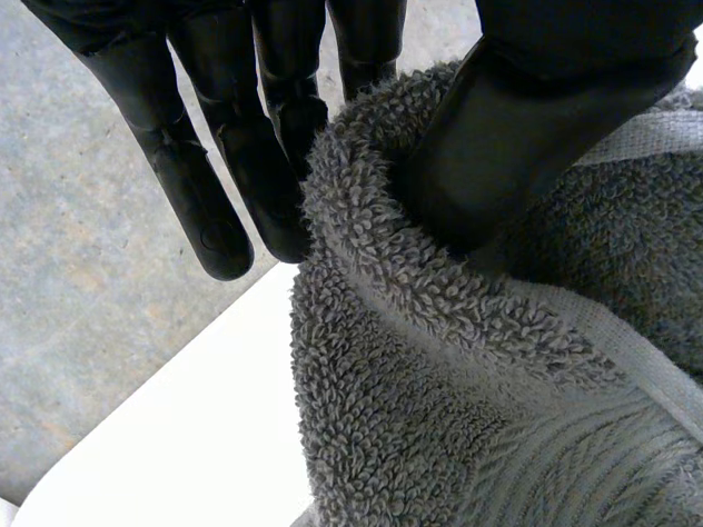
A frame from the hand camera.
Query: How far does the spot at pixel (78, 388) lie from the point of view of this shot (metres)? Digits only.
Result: 0.550
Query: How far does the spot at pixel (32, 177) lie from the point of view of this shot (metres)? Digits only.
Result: 0.489
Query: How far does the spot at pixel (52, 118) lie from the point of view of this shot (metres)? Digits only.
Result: 0.486
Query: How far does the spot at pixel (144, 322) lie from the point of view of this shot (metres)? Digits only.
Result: 0.569
